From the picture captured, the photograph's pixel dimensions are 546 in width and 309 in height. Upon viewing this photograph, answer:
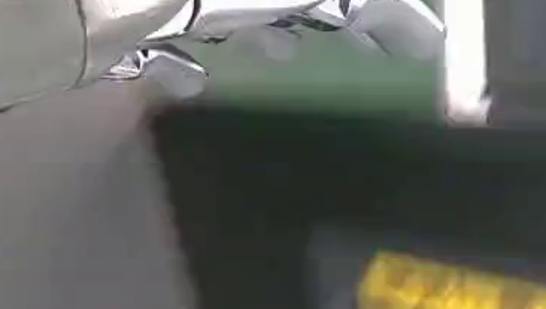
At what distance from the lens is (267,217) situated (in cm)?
28.7

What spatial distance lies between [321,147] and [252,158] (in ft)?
0.125

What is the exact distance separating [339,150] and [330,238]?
0.042 m

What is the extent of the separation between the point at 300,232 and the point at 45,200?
112 millimetres

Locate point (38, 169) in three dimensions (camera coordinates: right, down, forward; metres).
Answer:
(-0.100, 0.007, 0.276)

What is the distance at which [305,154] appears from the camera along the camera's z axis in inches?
10.22

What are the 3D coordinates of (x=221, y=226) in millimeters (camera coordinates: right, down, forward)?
(-25, 35, 310)

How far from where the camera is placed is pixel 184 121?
30.4cm

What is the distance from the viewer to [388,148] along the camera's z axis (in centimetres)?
23.4

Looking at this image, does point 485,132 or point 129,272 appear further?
point 129,272

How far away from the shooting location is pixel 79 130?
0.291 metres

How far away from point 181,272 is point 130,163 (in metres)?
0.071

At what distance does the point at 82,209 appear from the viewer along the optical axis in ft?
0.967

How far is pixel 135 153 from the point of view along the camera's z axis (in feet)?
1.043

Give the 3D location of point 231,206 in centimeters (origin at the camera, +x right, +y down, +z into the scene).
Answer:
(-1.9, 2.5, 29.9)

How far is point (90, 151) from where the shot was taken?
29.7 cm

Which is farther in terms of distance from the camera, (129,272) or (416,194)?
(129,272)

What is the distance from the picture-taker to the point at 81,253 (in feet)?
0.972

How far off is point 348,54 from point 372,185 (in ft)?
0.917

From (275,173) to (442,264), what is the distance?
8.0cm
